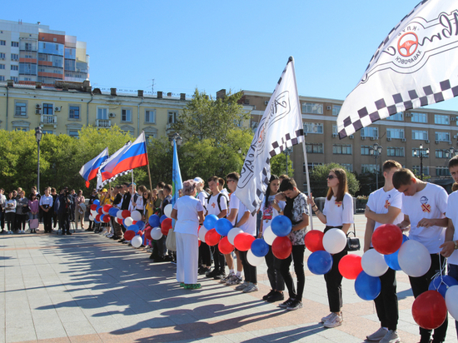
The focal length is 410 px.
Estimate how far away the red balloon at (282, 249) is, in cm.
600.8
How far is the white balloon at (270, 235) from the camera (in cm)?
644.1
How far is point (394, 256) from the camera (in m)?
4.39
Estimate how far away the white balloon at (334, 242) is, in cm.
515.6
